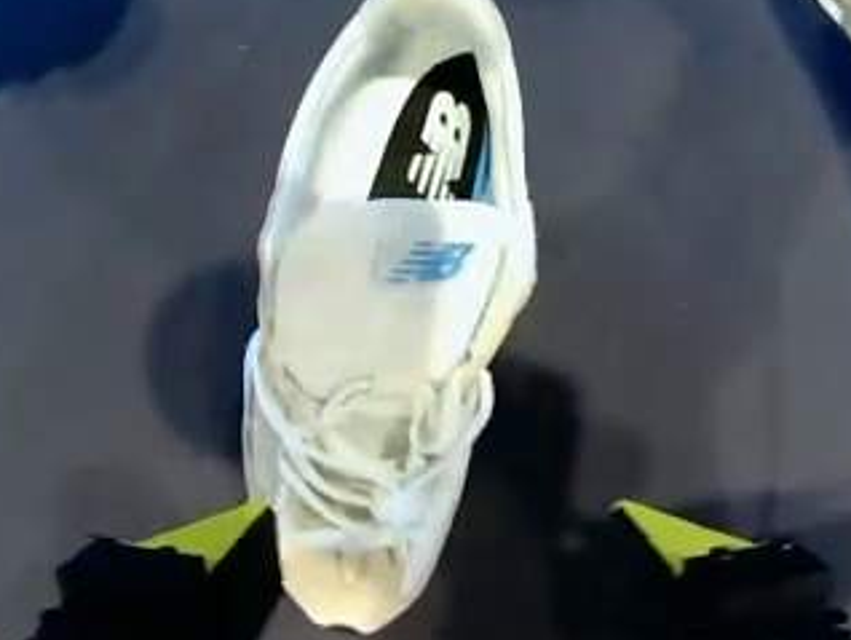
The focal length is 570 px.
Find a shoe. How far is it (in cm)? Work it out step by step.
Pixel: (394, 253)
Edge pixels: (261, 266), (507, 330)
Size in pixels = sqrt((507 - 261)**2 + (330 - 266)**2) = 254 px
Real size ~ 9.3 cm
Distance = focal length * real size / size in pixels = 570 * 9.3 / 254 = 20.9 cm
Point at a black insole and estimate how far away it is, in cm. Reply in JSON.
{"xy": [432, 162], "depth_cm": 24.7}
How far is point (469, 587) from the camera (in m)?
0.284
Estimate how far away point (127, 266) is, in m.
0.268
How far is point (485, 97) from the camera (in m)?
0.207
